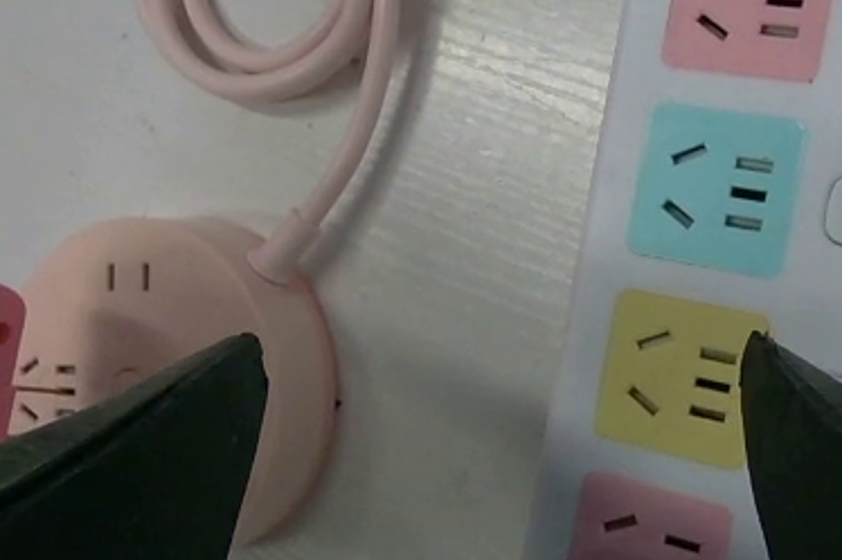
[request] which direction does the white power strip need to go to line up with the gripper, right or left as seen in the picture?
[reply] left
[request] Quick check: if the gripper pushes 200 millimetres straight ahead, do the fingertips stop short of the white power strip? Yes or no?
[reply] no
